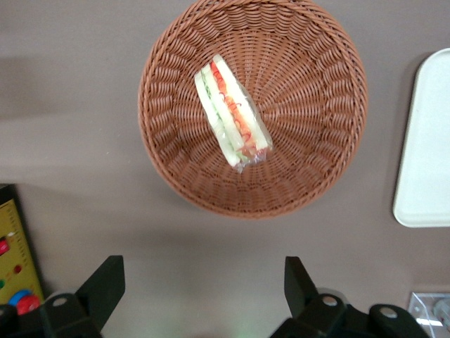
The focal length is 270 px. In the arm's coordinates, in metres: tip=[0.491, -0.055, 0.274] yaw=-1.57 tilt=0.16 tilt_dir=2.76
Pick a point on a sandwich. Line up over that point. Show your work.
Sandwich: pixel (233, 120)
Going straight down, the gripper lands at: (227, 152)
Error right in the image ≈ 0.012 m
Error up in the image ≈ 0.063 m
Image right, in the arm's axes = (cos(yaw), sin(yaw)) = (cos(-1.57), sin(-1.57)) = (0.001, -1.000)
Image up, in the arm's axes = (-sin(yaw), cos(yaw)) = (1.000, 0.001)
Move = error right × image right + error up × image up = 0.012 × (0.001, -1.000) + 0.063 × (1.000, 0.001) = (0.063, -0.012) m
Target = tip + move = (0.491, -0.055) + (0.063, -0.012) = (0.554, -0.067) m
Length of the move = √(0.063² + (-0.012)²) = 0.064 m
Lined up to begin with (within 0.02 m)? 0.064 ≥ 0.02, so no
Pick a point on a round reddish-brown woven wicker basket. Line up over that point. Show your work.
Round reddish-brown woven wicker basket: pixel (318, 155)
Going straight down, the gripper lands at: (227, 152)
Error right in the image ≈ 0.132 m
Error up in the image ≈ 0.001 m
Image right, in the arm's axes = (cos(yaw), sin(yaw)) = (cos(-1.57), sin(-1.57)) = (0.001, -1.000)
Image up, in the arm's axes = (-sin(yaw), cos(yaw)) = (1.000, 0.001)
Move = error right × image right + error up × image up = 0.132 × (0.001, -1.000) + 0.001 × (1.000, 0.001) = (0.001, -0.132) m
Target = tip + move = (0.491, -0.055) + (0.001, -0.132) = (0.492, -0.187) m
Length of the move = √(0.001² + (-0.132)²) = 0.132 m
Lined up to begin with (within 0.02 m)? 0.132 ≥ 0.02, so no
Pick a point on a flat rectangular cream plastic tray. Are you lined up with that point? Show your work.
Flat rectangular cream plastic tray: pixel (427, 148)
Going straight down, the gripper lands at: (227, 152)
Error right in the image ≈ 0.298 m
Error up in the image ≈ 0.007 m
Image right, in the arm's axes = (cos(yaw), sin(yaw)) = (cos(-1.57), sin(-1.57)) = (0.001, -1.000)
Image up, in the arm's axes = (-sin(yaw), cos(yaw)) = (1.000, 0.001)
Move = error right × image right + error up × image up = 0.298 × (0.001, -1.000) + 0.007 × (1.000, 0.001) = (0.007, -0.298) m
Target = tip + move = (0.491, -0.055) + (0.007, -0.298) = (0.498, -0.353) m
Length of the move = √(0.007² + (-0.298)²) = 0.298 m
Lined up (within 0.02 m)? 0.298 ≥ 0.02, so no
